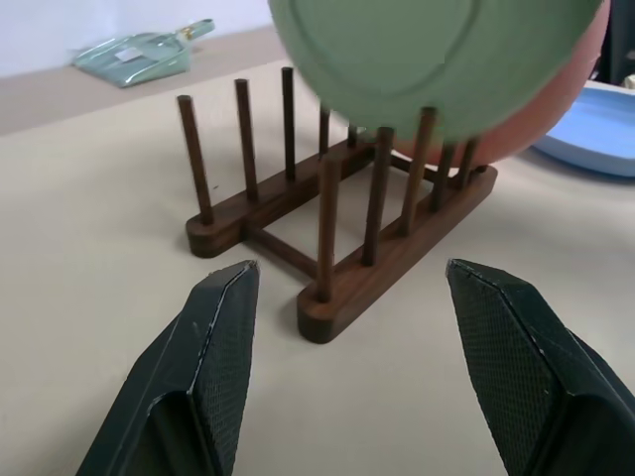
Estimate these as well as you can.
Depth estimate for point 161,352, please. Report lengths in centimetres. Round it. 7 centimetres
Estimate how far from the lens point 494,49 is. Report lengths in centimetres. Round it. 16 centimetres
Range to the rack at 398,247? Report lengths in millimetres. 225 millimetres
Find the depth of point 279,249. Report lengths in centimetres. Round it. 23 centimetres
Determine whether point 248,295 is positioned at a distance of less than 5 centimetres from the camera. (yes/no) No
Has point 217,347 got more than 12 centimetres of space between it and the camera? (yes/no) No
